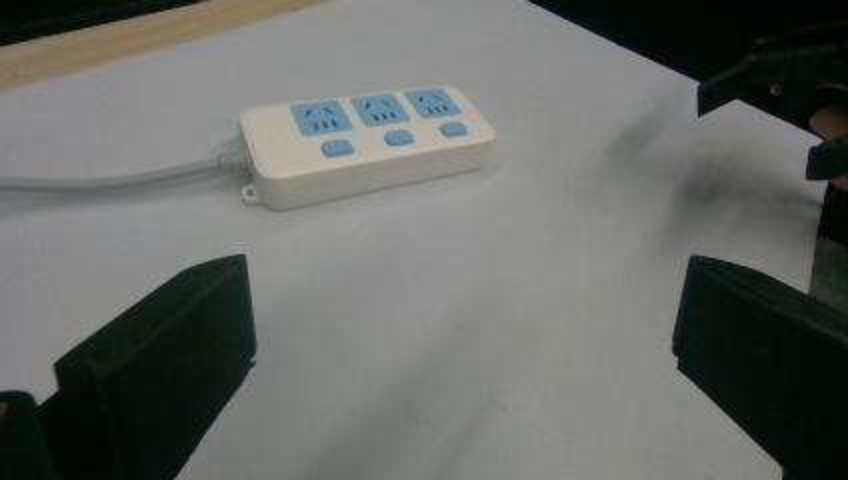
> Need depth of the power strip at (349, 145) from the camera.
271 mm
